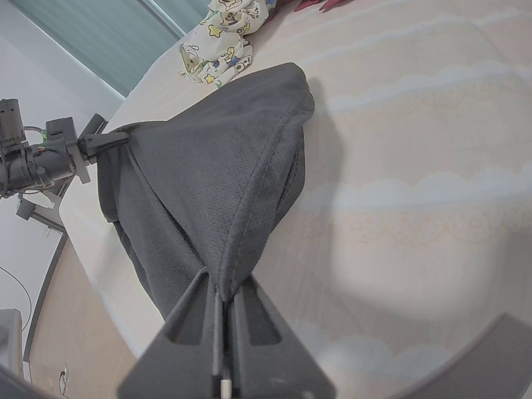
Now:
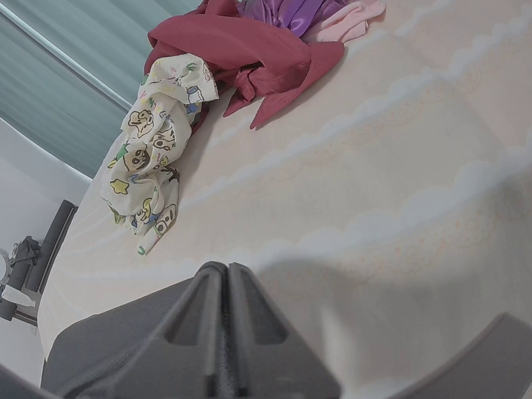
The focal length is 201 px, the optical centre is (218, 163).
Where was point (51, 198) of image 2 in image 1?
[83, 111]
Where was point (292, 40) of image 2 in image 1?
out of view
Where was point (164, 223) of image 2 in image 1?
[242, 64]
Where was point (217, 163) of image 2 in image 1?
[290, 31]
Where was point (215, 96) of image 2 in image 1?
out of view
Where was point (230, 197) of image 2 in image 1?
[302, 40]
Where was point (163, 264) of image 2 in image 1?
hidden
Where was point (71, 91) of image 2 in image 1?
[120, 7]
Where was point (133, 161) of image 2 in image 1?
[226, 18]
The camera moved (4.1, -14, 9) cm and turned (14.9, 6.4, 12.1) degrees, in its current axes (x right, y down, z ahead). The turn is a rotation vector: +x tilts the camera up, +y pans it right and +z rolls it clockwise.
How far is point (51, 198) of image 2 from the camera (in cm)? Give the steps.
Match in image 1: (83, 111)
Lens distortion: too large to triangulate
Estimated depth ≈ 223.3 cm
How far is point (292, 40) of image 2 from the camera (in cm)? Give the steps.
Match in image 1: out of view, so can't triangulate
Estimated depth ≈ 15.2 cm
